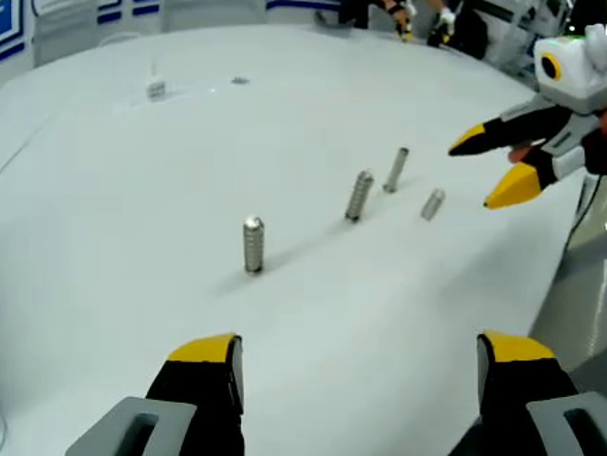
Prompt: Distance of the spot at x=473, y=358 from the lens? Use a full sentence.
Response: The camera sees the spot at x=473, y=358 at a depth of 8.1in.

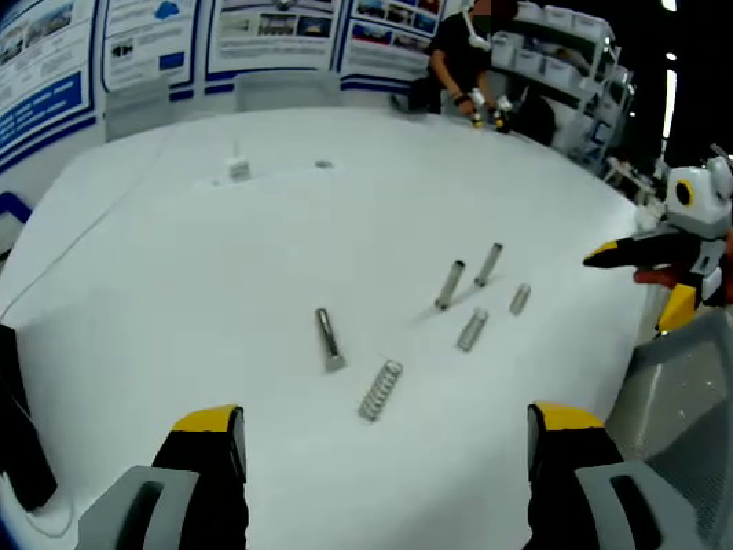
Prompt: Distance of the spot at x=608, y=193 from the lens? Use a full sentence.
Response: The camera sees the spot at x=608, y=193 at a depth of 40.0in.

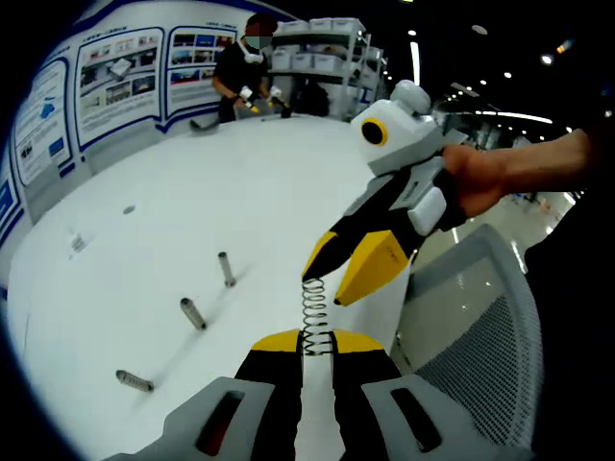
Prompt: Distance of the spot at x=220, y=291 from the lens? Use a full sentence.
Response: The camera sees the spot at x=220, y=291 at a depth of 9.9in.

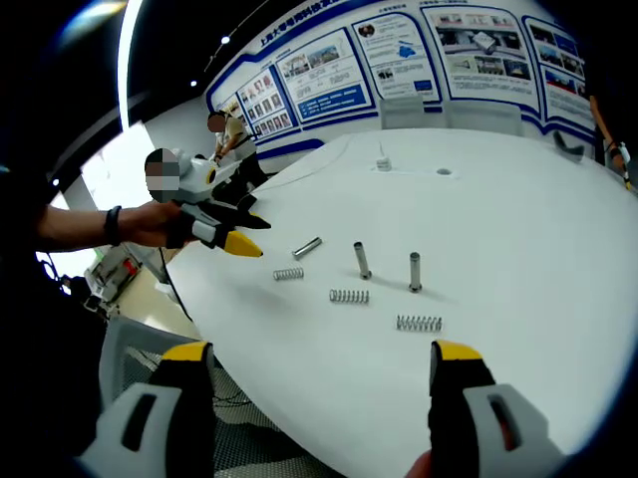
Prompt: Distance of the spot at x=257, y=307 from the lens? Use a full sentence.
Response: The camera sees the spot at x=257, y=307 at a depth of 12.3in.

